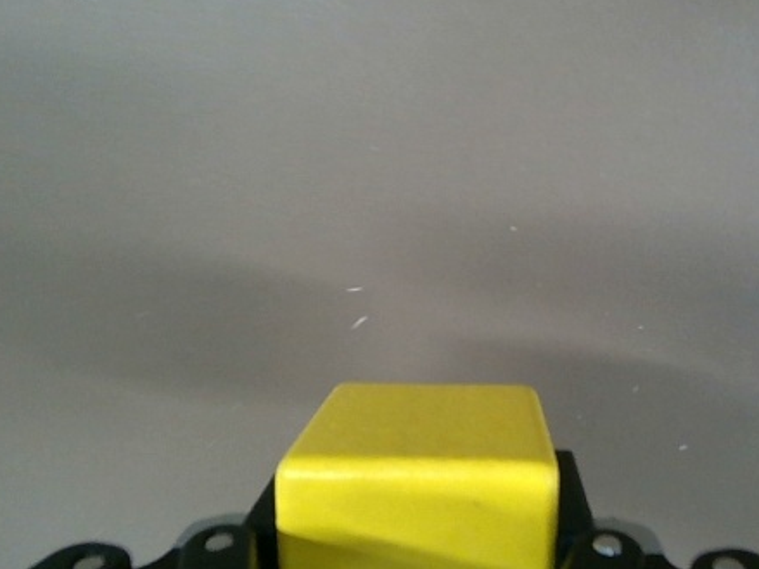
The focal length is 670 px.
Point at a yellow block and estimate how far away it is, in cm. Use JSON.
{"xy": [415, 490], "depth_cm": 11.9}
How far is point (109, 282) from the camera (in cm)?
26.2
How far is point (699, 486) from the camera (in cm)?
28.9
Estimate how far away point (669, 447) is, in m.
0.285
